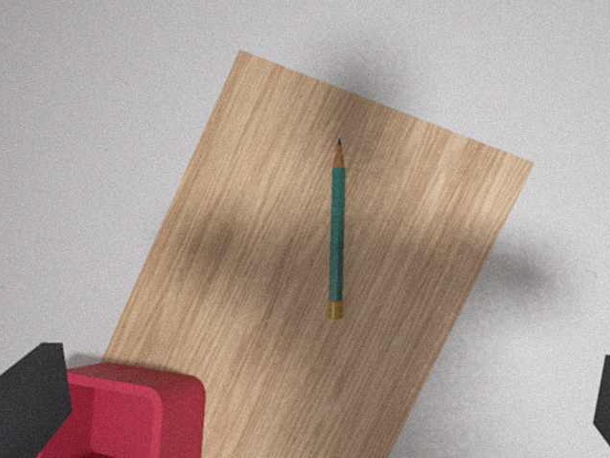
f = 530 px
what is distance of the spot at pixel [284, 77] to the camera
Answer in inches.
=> 15.4
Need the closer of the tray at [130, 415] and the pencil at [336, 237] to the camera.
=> pencil
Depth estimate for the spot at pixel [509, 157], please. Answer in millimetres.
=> 318
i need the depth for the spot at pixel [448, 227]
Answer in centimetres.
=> 32.9
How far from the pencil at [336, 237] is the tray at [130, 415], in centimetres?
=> 21.9
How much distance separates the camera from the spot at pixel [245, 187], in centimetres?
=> 39.5
